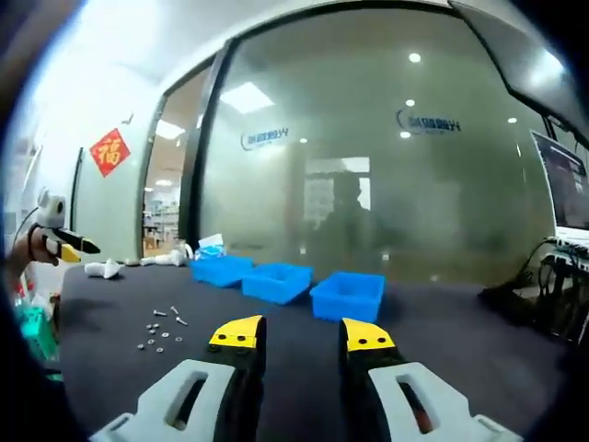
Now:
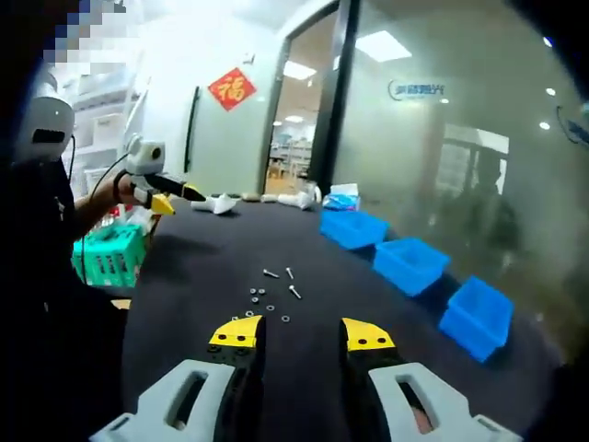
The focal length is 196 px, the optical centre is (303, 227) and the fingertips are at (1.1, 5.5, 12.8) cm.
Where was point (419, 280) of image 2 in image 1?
[288, 289]
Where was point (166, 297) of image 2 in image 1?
[86, 344]
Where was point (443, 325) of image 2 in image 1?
[317, 313]
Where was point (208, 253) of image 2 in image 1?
[107, 308]
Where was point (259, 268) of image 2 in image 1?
[150, 310]
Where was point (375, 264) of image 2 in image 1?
[243, 289]
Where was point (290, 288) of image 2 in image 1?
[177, 319]
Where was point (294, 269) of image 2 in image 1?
[178, 306]
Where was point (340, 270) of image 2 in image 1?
[217, 300]
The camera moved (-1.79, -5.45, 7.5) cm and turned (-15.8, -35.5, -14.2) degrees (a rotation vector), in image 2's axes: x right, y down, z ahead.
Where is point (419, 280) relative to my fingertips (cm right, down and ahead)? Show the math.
In image 1: (288, 289)
Lens distortion: too large to triangulate
Estimated depth ≈ 27.4 cm
Right of the camera ≈ 19.1 cm
Down from the camera ≈ 8.8 cm
Offset = (right, down, depth) - fingertips = (19.1, 8.8, 27.4) - (1.1, 5.5, 12.8) = (18.0, 3.3, 14.6) cm
Between the fingers? no
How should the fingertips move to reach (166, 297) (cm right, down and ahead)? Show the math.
In image 1: (86, 344)
Lens distortion: too large to triangulate
Estimated depth ≈ 19.6 cm
Right of the camera ≈ -17.9 cm
Down from the camera ≈ 9.2 cm
Offset = (right, down, depth) - fingertips = (-17.9, 9.2, 19.6) - (1.1, 5.5, 12.8) = (-19.0, 3.7, 6.8) cm
Between the fingers? no
